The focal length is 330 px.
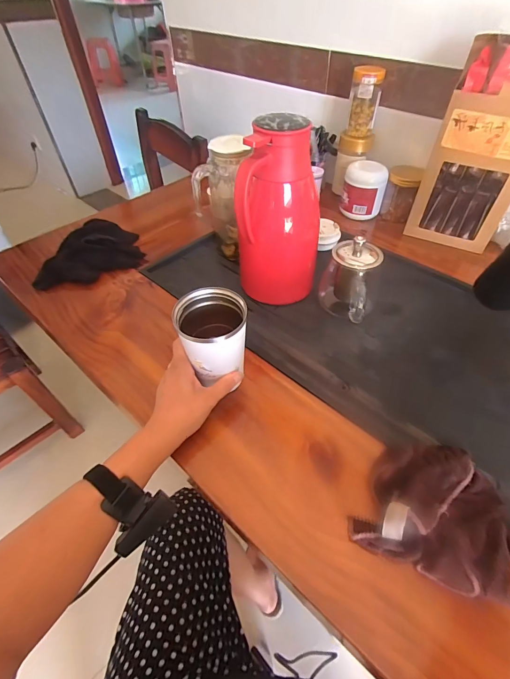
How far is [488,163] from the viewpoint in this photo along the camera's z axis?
53.7cm

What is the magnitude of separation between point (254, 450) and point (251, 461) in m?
0.01

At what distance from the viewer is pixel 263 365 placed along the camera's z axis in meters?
0.49

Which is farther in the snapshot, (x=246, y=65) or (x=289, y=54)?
(x=246, y=65)

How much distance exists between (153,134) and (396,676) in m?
1.31

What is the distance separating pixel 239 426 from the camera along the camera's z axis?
1.427ft

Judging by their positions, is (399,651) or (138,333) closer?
(399,651)

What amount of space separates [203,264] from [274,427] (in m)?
0.36

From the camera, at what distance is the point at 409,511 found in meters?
0.31

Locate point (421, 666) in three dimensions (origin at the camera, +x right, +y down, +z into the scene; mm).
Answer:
(146, 284, 286)

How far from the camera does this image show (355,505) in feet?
1.18

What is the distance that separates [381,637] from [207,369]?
0.999 ft

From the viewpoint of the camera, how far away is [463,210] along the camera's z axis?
1.979ft

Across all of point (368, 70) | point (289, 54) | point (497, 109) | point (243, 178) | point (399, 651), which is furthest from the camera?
point (289, 54)

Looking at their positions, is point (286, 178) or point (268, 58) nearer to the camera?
point (286, 178)

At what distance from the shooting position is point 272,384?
0.47 m

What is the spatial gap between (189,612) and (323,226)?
2.230ft

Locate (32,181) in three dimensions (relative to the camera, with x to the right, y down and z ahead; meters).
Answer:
(-1.464, -1.044, 2.237)

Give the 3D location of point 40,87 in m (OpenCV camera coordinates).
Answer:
(-1.163, -1.368, 1.835)

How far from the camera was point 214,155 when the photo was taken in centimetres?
54.9

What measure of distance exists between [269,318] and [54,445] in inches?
34.30

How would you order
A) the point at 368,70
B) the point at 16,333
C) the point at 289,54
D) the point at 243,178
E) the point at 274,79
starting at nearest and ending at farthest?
the point at 243,178 → the point at 368,70 → the point at 289,54 → the point at 274,79 → the point at 16,333

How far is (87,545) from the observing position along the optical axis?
12.20 inches
